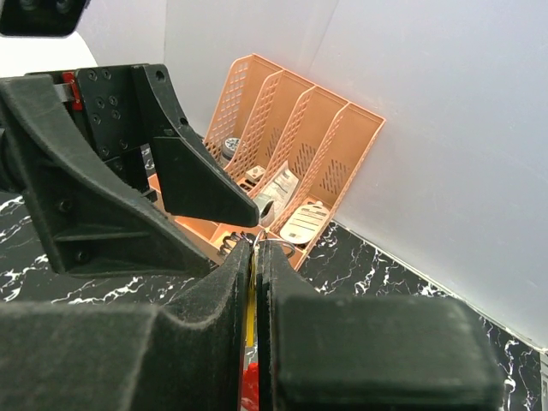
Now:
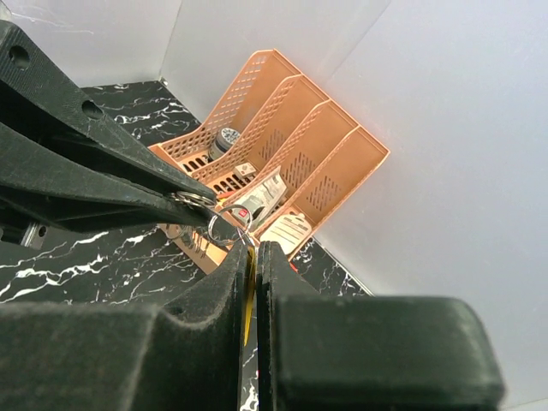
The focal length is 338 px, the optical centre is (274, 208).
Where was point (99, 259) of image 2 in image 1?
[135, 279]
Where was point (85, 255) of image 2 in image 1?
[122, 279]
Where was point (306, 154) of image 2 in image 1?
[309, 143]
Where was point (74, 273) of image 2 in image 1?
[116, 295]
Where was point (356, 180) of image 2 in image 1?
[361, 155]
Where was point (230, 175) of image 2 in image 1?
[243, 181]
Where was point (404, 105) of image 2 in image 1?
[388, 71]
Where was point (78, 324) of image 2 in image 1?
on the gripper
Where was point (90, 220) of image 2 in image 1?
moved
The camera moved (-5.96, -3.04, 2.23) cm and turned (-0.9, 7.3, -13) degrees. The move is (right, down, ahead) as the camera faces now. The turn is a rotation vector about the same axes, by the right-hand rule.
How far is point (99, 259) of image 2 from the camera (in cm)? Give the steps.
In image 1: (135, 279)
Lens distortion: small
With the camera's turn undone = (135, 279) rotated by (0.9, -7.3, 13) degrees = (69, 238)
Disparity in x = 69 - 99 = -30 px
Pixels from centre = 69 - 274 = -205 px
Depth = (focal length × move right - pixels from centre × move ahead) / disparity = (338 × (-5.96) - (-205) × 2.23) / (-30) = (-2014.48 - (-457.15)) / (-30) = -1557.33 / (-30) = 51.9 cm
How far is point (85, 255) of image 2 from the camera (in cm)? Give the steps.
In image 1: (122, 279)
Lens distortion: small
With the camera's turn undone = (122, 279) rotated by (0.9, -7.3, 13) degrees = (55, 235)
Disparity in x = 55 - 85 = -30 px
Pixels from centre = 55 - 274 = -219 px
Depth = (focal length × move right - pixels from centre × move ahead) / disparity = (338 × (-5.96) - (-219) × 2.23) / (-30) = (-2014.48 - (-488.37)) / (-30) = -1526.11 / (-30) = 50.9 cm
